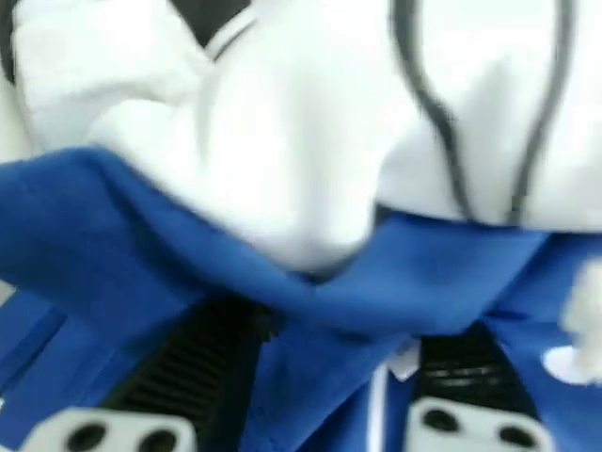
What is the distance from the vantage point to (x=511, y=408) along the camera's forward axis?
3.08 inches

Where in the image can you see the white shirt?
(283,113)

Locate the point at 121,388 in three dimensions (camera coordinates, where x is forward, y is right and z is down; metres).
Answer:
(0.084, -0.035, 0.032)

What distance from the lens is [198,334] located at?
0.101 metres

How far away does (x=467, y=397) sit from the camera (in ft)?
0.265

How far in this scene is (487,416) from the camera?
0.074m

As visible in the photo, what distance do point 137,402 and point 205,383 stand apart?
0.013 metres

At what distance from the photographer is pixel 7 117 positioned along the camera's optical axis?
0.362ft

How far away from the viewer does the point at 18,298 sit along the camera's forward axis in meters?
0.131

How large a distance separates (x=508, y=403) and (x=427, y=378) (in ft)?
0.049

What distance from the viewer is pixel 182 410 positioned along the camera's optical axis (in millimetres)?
82

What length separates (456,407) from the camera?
76 mm

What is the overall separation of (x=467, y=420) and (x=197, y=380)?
0.172 ft

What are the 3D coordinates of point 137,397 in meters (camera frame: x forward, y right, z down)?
(0.082, -0.031, 0.033)
